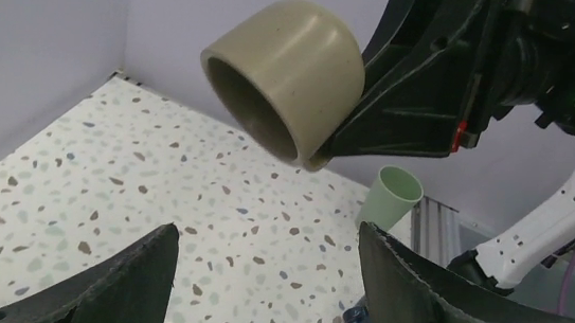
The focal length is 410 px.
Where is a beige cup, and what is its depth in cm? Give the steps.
Position in the image: (286, 71)
Edges: (249, 18), (334, 130)
Size in pixels = √((334 - 249)² + (130 - 18)²) = 141 px
Real size ≈ 6.1 cm
Depth = focal length · real size / size in pixels = 410 · 6.1 / 141 = 17.7 cm
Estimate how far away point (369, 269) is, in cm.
12.8
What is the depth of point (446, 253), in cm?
82.3
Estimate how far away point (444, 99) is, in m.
0.236
